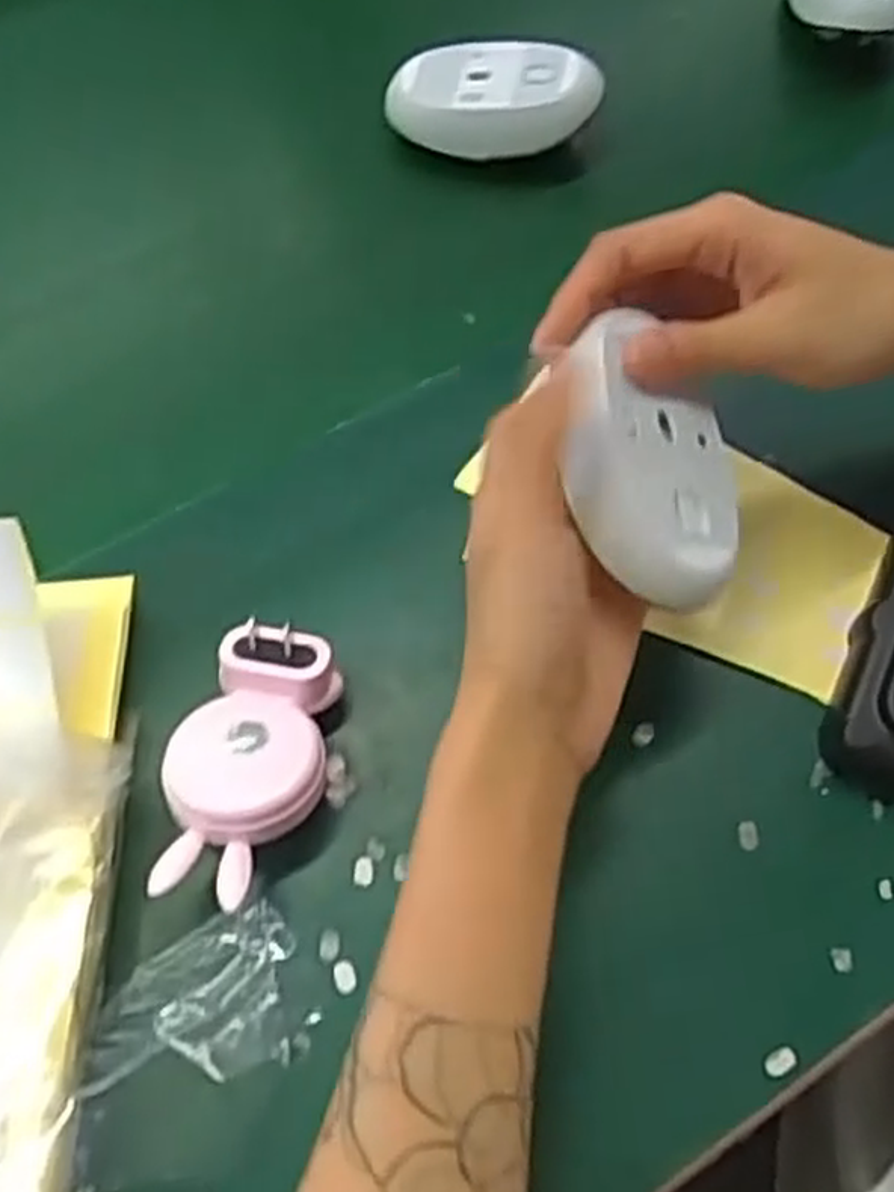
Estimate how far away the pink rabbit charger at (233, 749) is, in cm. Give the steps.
Endpoints: (283, 625), (225, 913)
Real span: about 10.0 cm
Span in pixels = sqrt((283 - 225)^2 + (913 - 625)^2) = 294 px
Focal length: about 1100 px
Distance = focal length * real span / span in pixels = 1100 * 10.0 / 294 = 37.4 cm
